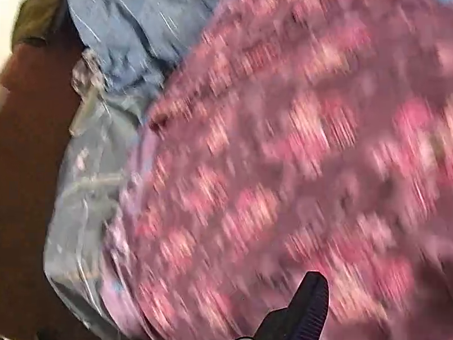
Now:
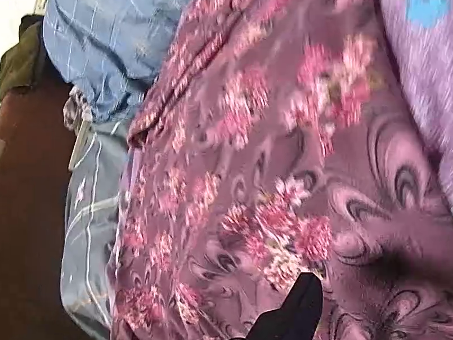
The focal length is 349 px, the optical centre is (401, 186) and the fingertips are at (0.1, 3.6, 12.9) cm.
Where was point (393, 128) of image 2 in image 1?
out of view
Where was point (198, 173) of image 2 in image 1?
[247, 184]
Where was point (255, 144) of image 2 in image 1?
[331, 177]
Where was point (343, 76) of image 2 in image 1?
[448, 142]
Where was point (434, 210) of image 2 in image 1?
out of view
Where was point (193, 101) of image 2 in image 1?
[245, 108]
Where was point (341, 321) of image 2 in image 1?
out of view
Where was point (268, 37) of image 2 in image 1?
[352, 72]
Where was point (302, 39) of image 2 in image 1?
[403, 91]
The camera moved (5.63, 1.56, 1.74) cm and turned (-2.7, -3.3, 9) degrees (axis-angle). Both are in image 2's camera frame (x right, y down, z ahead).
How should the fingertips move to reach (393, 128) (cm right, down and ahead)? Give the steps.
In image 1: out of view, so can't triangulate
Depth by eye ≈ 13.9 cm
Right of the camera = (x - centre x) * depth / focal length = (393 - 401) * 13.9 / 349 = -0.3 cm
Down from the camera = (y - centre y) * depth / focal length = (128 - 186) * 13.9 / 349 = -2.3 cm
Offset = (right, down, depth) - fingertips = (-0.3, -2.3, 13.9) - (0.1, 3.6, 12.9) = (-0.4, -5.9, 1.0) cm
Between the fingers? no
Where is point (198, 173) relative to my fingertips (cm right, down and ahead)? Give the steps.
In image 1: (247, 184)
Lens distortion: too large to triangulate
Depth by eye ≈ 23.7 cm
Right of the camera ≈ -15.7 cm
Down from the camera ≈ -1.0 cm
Offset = (right, down, depth) - fingertips = (-15.7, -1.0, 23.7) - (0.1, 3.6, 12.9) = (-15.8, -4.6, 10.8) cm
Between the fingers? no
